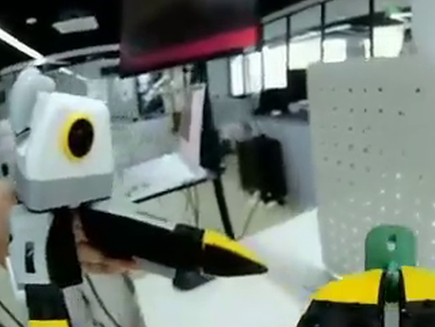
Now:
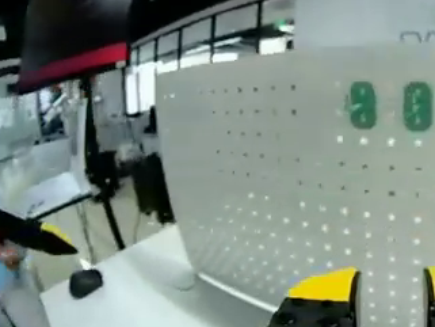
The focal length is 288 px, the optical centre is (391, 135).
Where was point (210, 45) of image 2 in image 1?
[320, 31]
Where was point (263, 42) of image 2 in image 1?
[377, 30]
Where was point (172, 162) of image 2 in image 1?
[327, 159]
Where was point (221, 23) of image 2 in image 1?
[331, 10]
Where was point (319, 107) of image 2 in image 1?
out of view
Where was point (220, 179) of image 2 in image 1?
[396, 184]
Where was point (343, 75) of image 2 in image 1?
out of view
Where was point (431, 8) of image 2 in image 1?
out of view
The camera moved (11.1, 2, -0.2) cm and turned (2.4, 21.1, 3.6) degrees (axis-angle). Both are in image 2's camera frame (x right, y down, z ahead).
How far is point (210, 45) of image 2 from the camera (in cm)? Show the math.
Match in image 1: (320, 31)
Lens distortion: too large to triangulate
Depth by eye ≈ 381.8 cm
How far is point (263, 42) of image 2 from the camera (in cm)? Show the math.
Match in image 1: (377, 30)
Lens distortion: too large to triangulate
Depth by eye ≈ 356.4 cm
